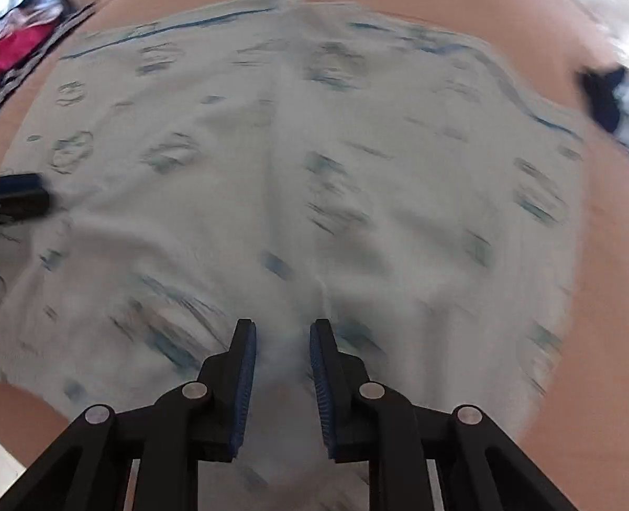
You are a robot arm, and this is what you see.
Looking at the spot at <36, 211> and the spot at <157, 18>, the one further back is the spot at <157, 18>.
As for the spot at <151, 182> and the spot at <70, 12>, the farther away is the spot at <70, 12>.
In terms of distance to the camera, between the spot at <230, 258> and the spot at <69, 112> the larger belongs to the spot at <69, 112>.
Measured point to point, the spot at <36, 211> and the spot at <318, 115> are 152 mm apart.
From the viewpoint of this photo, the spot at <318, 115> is 148 mm away.
